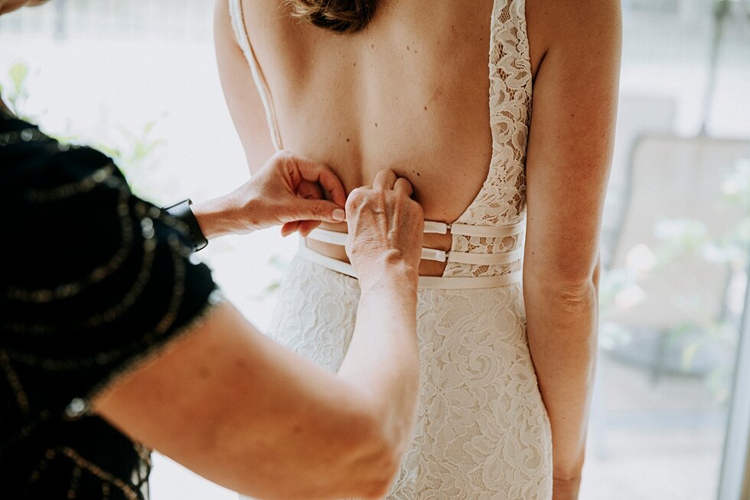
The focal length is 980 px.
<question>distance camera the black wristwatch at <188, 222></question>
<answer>106.8 centimetres</answer>
